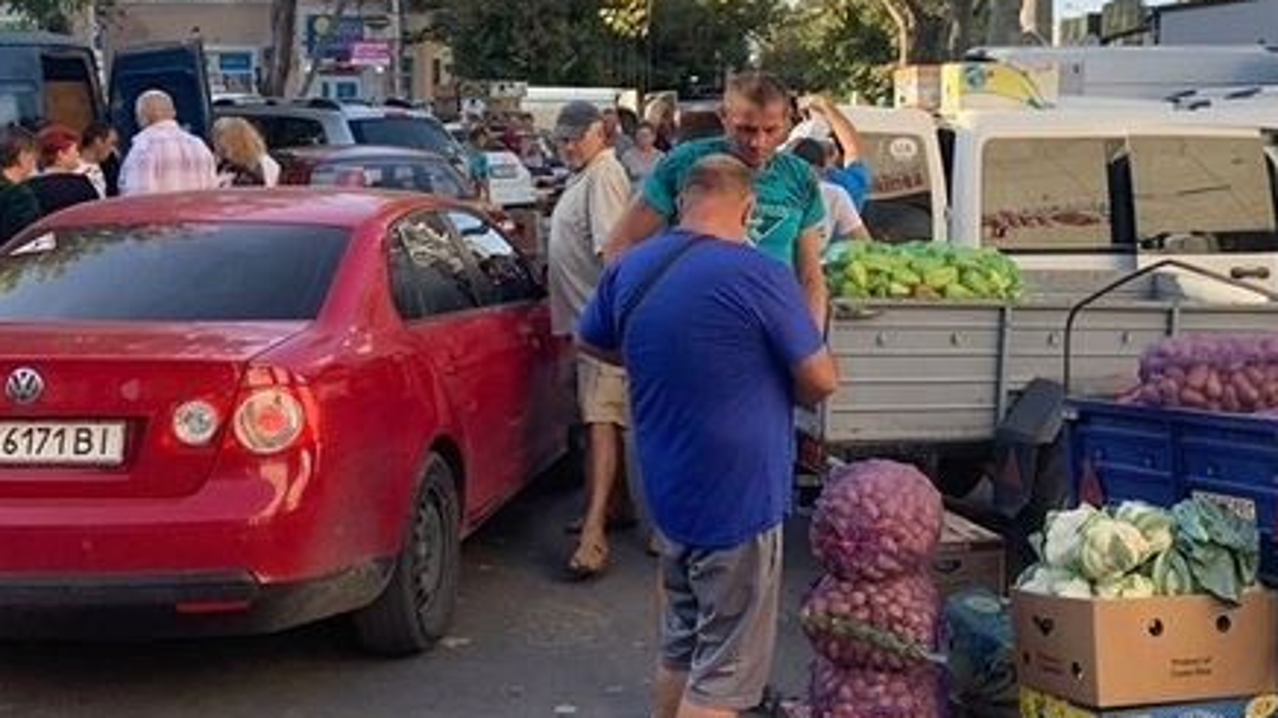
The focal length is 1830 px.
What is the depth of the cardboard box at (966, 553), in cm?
593.8
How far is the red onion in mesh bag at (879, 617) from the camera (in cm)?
468.4
